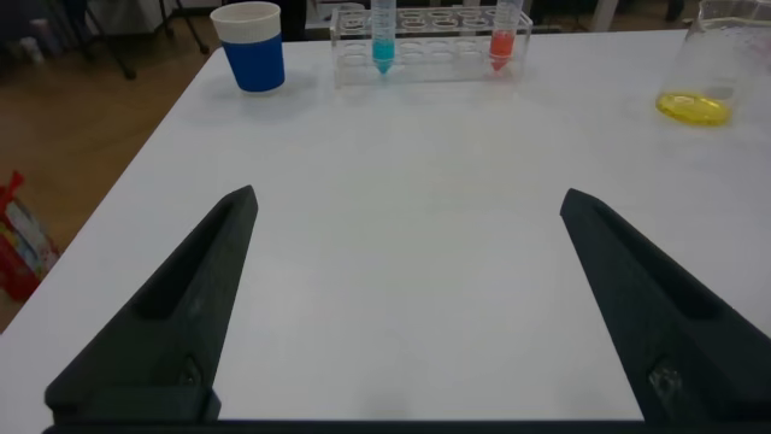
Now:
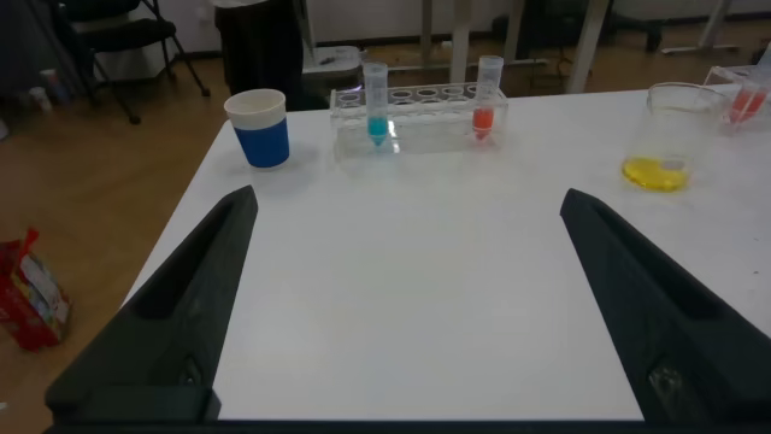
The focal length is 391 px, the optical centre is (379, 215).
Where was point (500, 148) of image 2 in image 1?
[518, 80]
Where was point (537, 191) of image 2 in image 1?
[560, 123]
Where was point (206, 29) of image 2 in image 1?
out of view
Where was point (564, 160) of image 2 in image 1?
[589, 95]
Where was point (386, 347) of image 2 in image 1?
[385, 273]
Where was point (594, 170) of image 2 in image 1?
[623, 105]
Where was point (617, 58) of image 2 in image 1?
[635, 27]
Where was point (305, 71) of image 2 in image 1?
[308, 27]
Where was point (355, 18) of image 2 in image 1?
out of view
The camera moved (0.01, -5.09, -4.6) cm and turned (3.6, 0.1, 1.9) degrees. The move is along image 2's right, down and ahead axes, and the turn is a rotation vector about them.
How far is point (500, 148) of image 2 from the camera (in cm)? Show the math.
In image 1: (518, 80)
Lens distortion: small
With the camera's turn undone = (518, 80) rotated by (-3.6, -0.1, -1.9) degrees = (510, 103)
Parallax in y = 103 - 148 = -45 px
Pixels from centre = 103 - 215 = -112 px
Depth = (focal length * move down - pixels from centre * move ahead) / parallax = (391 * (-5.09) - (-112) * (-4.6)) / (-45) = (-1990.19 - 515.2) / (-45) = -2505.39 / (-45) = 55.7 cm
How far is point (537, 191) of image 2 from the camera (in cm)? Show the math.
In image 1: (560, 123)
Lens distortion: small
With the camera's turn undone = (560, 123) rotated by (-3.6, -0.1, -1.9) degrees = (554, 143)
Parallax in y = 143 - 191 = -48 px
Pixels from centre = 143 - 215 = -72 px
Depth = (focal length * move down - pixels from centre * move ahead) / parallax = (391 * (-5.09) - (-72) * (-4.6)) / (-48) = (-1990.19 - 331.2) / (-48) = -2321.39 / (-48) = 48.4 cm
